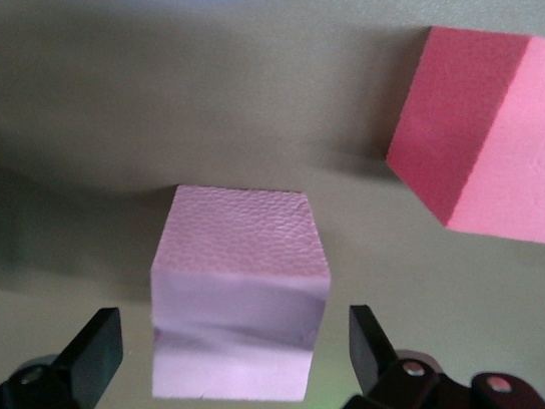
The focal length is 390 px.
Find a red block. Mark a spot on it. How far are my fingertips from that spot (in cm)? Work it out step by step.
Where the fingertips would meet: at (236, 311), depth ≈ 16.4 cm
Red block: at (491, 159), depth ≈ 10.9 cm
Forward = object depth − fingertip depth = 10.9 − 16.4 = -5.5 cm
Right of the fingertips ≈ 7.6 cm
Down from the fingertips ≈ -6.3 cm
Distance = √(forward² + right² + down²) = √((-5.5)² + 7.6² + (-6.3)²) = 11.3 cm
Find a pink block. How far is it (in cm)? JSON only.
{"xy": [237, 329], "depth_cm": 12.7}
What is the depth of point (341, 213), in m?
0.18
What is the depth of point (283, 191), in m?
0.18
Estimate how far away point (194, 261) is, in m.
0.12
